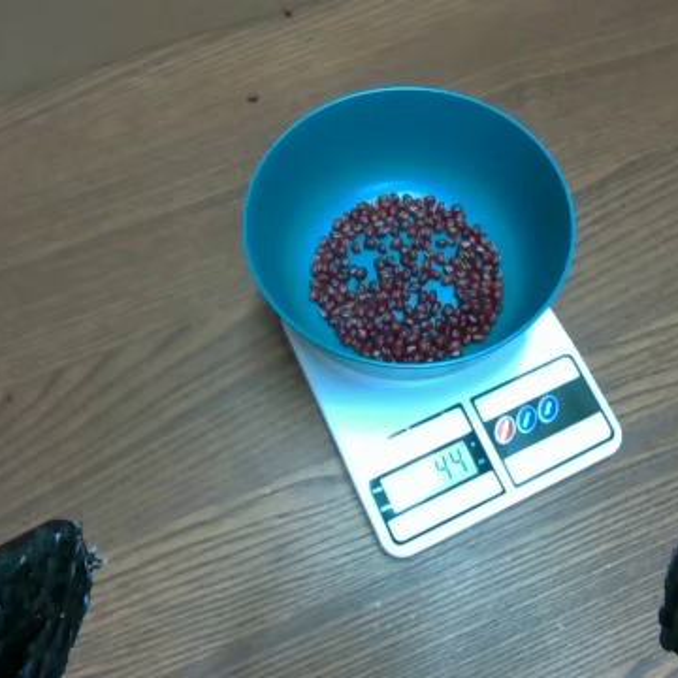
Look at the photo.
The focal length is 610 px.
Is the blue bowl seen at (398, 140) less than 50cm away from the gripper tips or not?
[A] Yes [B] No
A
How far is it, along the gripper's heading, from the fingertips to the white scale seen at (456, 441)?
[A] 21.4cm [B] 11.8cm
A
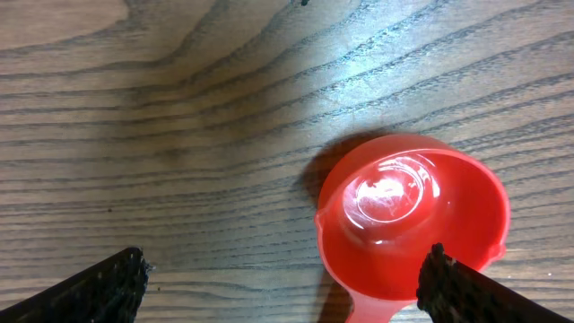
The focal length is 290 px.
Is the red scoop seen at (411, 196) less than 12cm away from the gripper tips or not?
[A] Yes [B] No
A
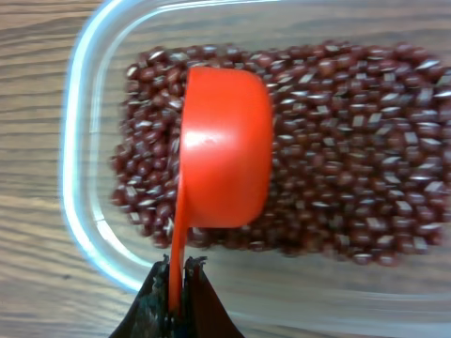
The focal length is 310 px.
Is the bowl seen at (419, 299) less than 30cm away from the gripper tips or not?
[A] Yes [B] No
A
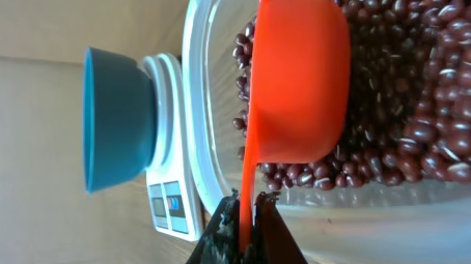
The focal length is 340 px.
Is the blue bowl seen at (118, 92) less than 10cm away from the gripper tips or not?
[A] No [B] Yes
A
